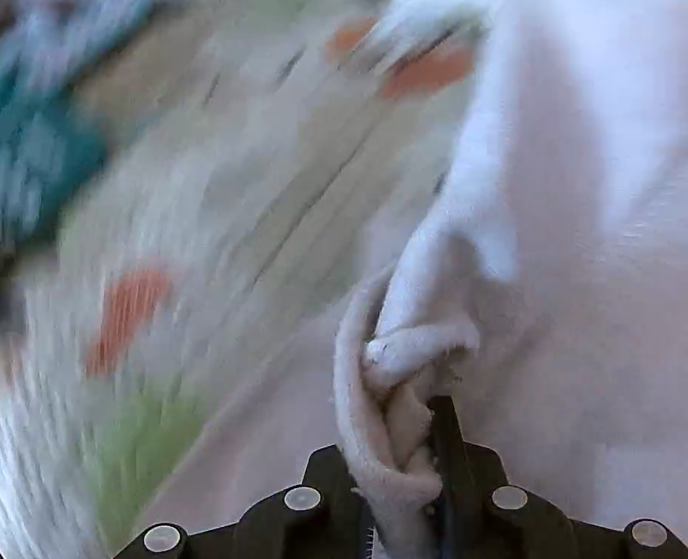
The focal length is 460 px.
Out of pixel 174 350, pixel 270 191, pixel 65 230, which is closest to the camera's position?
pixel 174 350

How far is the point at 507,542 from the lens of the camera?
65mm

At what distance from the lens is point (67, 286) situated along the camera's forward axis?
332 millimetres

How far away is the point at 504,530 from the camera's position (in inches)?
2.61

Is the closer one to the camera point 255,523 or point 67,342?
point 255,523

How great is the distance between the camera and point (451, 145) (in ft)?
1.031

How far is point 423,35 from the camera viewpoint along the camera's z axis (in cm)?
38.8

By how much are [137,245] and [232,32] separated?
370 millimetres

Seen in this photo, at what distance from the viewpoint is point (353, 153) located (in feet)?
1.107

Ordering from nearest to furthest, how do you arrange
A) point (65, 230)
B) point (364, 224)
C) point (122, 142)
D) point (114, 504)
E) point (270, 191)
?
point (114, 504) → point (364, 224) → point (270, 191) → point (65, 230) → point (122, 142)

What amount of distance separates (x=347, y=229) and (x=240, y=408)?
13.3 cm

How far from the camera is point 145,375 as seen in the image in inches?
10.04

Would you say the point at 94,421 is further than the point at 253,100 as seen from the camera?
No

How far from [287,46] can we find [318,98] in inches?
6.05

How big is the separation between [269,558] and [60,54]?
25.69 inches

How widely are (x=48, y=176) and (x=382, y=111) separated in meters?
0.342

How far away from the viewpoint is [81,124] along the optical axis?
1.480ft

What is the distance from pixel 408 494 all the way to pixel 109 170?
1.519 ft

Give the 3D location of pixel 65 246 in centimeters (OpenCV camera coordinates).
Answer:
(-26.0, -3.1, 36.9)

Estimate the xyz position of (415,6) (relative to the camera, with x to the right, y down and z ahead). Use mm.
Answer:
(62, -263, 381)

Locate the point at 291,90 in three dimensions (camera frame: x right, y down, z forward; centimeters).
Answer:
(-5.5, -18.4, 42.1)

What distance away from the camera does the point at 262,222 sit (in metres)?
0.313
